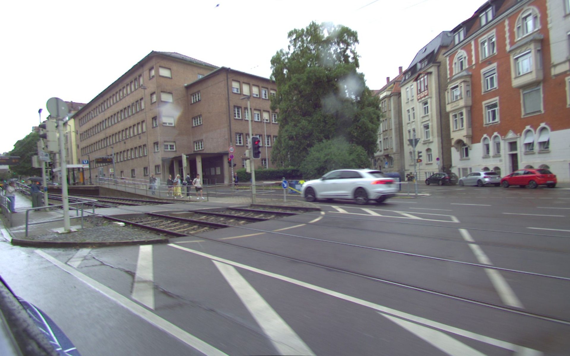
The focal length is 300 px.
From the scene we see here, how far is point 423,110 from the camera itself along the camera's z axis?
45021mm

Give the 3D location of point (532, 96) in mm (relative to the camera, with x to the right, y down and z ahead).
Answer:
(23031, -7147, 27121)

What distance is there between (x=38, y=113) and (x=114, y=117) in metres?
41.0

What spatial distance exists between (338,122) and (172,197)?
48.5 ft

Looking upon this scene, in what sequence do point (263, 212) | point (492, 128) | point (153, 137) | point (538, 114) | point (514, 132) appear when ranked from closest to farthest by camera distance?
point (263, 212)
point (538, 114)
point (514, 132)
point (492, 128)
point (153, 137)

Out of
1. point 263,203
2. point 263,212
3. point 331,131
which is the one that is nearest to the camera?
point 263,212

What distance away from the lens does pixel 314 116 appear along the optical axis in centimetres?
2531

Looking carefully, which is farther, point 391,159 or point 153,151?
point 391,159

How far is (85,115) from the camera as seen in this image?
2576 inches

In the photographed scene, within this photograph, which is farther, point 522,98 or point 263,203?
point 522,98

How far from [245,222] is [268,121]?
33.7 m

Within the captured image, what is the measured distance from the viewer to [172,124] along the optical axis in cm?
4167

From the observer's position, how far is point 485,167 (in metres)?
33.1

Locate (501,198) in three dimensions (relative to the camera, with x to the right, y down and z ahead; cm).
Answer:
(1087, 104, 1457)

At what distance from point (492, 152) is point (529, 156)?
14.8 ft

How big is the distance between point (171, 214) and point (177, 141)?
104 ft

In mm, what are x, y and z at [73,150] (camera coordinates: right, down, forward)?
(-54432, -6814, 77743)

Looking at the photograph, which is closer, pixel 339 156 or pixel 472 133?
pixel 339 156

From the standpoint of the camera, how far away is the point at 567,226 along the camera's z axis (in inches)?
271

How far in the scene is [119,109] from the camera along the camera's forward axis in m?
50.4

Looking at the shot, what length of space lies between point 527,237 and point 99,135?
67820 millimetres

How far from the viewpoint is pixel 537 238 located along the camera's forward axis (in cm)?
589

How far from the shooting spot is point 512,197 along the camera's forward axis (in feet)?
51.2
